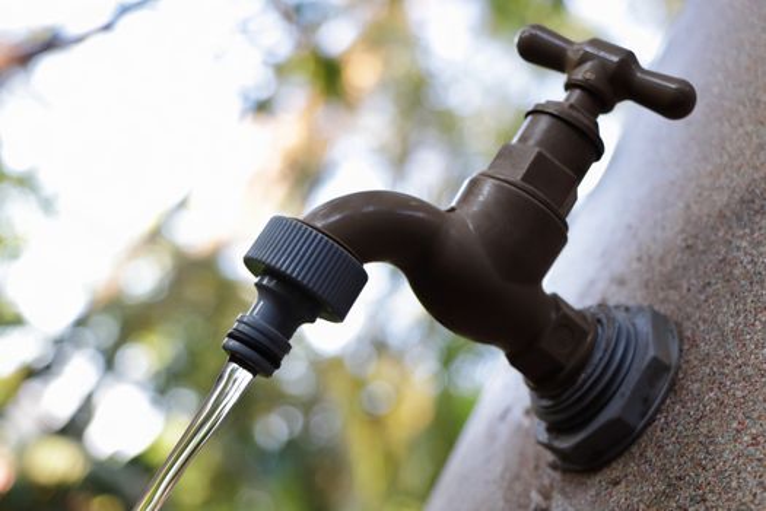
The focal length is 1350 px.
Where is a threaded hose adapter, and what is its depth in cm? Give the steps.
Pixel: (291, 291)
Opposite edges: (242, 367), (327, 237)
Size in the image = √((327 - 242)² + (367 - 237)²) = 155 px
True size ≈ 4.2 cm
Depth = focal length · true size / size in the image = 1350 · 4.2 / 155 = 36.6 cm
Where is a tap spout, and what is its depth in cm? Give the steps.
Pixel: (473, 267)
Opposite edges: (350, 194), (587, 337)
Size in the image = √((587 - 350)² + (337 - 194)²) = 277 px
True size ≈ 8.3 cm
Depth = focal length · true size / size in the image = 1350 · 8.3 / 277 = 40.5 cm
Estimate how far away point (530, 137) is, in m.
0.418
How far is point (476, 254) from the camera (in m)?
0.403
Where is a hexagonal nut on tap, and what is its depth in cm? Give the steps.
Pixel: (612, 389)
Opposite edges: (561, 465), (661, 316)
Size in the image = √((661 - 561)² + (465 - 316)²) = 179 px
True size ≈ 5.6 cm
Depth = focal length · true size / size in the image = 1350 · 5.6 / 179 = 42.2 cm
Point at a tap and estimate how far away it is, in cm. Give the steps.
Pixel: (495, 262)
Opposite edges: (237, 319), (661, 314)
Size in the image = √((661 - 237)² + (319 - 314)²) = 424 px
True size ≈ 13.0 cm
Depth = focal length · true size / size in the image = 1350 · 13.0 / 424 = 41.4 cm
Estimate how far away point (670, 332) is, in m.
0.425
